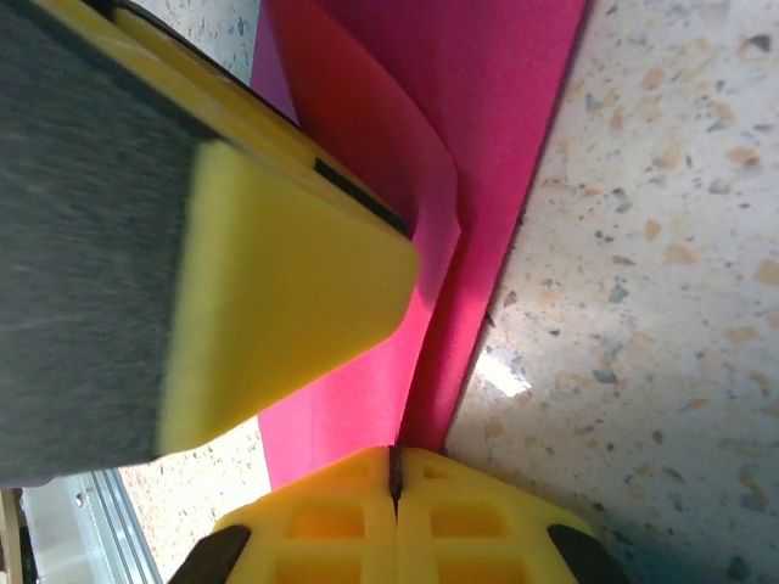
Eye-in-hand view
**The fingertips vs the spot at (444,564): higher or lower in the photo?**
Higher.

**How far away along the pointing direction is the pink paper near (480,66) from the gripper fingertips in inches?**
Around 0.6 inches.

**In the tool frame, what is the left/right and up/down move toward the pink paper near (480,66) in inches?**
Right: 0.5 inches, then up: 2.8 inches.

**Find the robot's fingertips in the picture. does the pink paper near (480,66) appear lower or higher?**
Higher.

